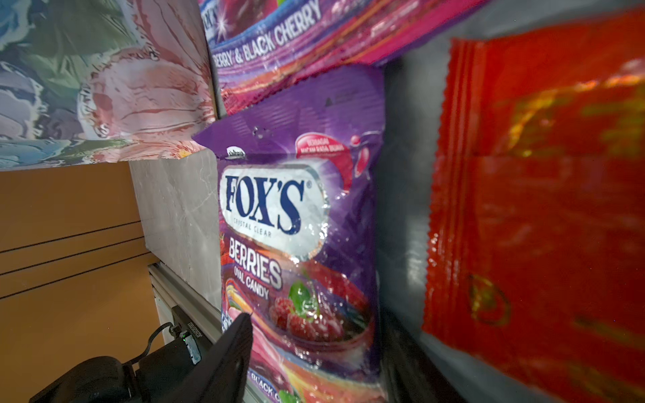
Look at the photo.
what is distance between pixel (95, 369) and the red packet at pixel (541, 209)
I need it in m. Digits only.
0.396
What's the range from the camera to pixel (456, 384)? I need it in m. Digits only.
0.079
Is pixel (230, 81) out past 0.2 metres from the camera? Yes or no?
No.
